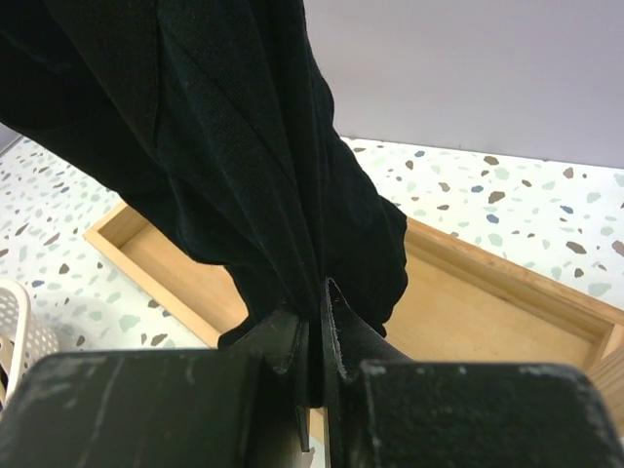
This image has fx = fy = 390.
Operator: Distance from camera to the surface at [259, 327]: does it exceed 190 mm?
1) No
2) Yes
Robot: 1
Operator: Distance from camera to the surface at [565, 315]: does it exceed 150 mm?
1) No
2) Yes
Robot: 2
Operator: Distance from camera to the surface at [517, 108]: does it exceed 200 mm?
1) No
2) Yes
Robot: 2
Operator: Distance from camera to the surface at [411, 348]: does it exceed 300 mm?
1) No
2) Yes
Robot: 2
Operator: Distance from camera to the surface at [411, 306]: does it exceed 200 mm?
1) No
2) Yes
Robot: 2
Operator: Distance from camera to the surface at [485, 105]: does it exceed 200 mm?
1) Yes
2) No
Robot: 1
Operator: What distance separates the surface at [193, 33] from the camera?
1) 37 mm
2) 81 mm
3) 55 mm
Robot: 2
